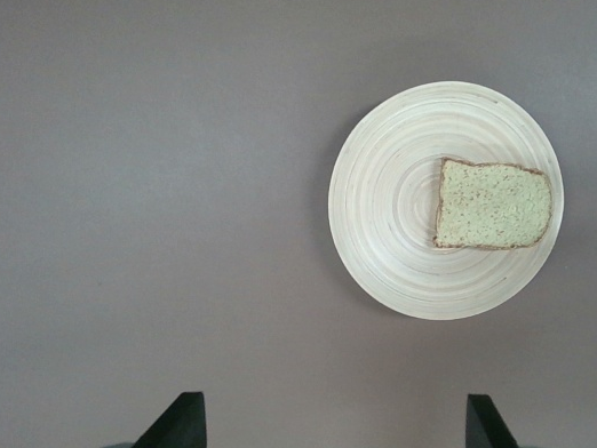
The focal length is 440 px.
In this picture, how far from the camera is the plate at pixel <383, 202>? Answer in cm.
58.1 cm
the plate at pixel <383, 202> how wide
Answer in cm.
29.9 cm
